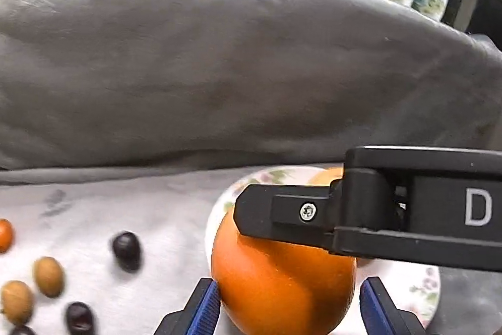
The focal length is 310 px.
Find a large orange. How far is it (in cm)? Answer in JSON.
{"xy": [286, 295], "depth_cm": 10.9}
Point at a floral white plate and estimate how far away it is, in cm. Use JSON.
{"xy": [412, 286], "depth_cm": 22.4}
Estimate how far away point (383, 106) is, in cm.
33.2
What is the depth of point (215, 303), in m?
0.113
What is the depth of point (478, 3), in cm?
104.3
